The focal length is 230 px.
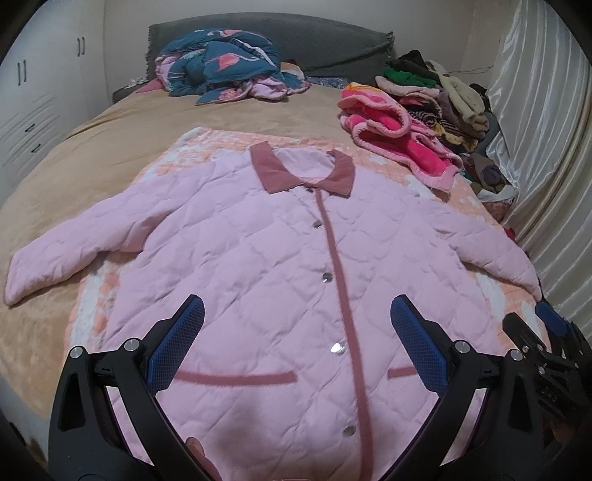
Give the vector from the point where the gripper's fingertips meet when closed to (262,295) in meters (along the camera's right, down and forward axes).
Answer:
(-0.040, 0.037, 0.134)

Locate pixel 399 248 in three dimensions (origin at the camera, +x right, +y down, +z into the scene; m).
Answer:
(0.171, 0.021, 0.351)

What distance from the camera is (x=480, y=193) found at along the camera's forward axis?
1.132 m

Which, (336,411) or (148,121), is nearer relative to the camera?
(336,411)

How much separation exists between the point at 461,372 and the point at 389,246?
1.047 feet

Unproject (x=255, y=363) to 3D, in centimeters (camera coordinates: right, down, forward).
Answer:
(-4.1, 13.1, 20.5)

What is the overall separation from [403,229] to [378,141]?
44.6cm

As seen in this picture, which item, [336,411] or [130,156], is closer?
[336,411]

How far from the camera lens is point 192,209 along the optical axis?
34.4 cm

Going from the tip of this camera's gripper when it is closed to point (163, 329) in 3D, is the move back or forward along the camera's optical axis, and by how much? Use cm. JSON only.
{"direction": "back", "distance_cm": 5.4}

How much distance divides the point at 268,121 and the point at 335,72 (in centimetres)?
130.5

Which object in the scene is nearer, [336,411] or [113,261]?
[336,411]

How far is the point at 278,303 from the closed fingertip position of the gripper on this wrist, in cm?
13.9

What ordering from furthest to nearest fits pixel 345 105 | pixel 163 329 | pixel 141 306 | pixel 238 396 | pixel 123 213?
1. pixel 345 105
2. pixel 123 213
3. pixel 141 306
4. pixel 238 396
5. pixel 163 329

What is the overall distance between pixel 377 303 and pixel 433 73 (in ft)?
6.303

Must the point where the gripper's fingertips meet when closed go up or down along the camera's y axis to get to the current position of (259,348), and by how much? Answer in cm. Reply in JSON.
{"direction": "down", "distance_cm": 8.4}

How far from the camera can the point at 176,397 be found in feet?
0.537

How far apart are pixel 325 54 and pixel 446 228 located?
1.812 meters

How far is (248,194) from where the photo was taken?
0.397 meters

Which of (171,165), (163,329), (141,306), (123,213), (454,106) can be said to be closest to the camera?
(163,329)

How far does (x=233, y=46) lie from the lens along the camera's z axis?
2.918 ft

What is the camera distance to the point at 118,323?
195mm

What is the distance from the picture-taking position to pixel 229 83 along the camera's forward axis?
90.5 centimetres

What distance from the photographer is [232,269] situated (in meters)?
0.285

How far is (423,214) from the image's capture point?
1.376 feet

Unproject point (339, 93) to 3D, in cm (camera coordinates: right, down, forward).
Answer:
(28.8, -94.9, 129.1)

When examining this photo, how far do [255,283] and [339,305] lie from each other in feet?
0.351
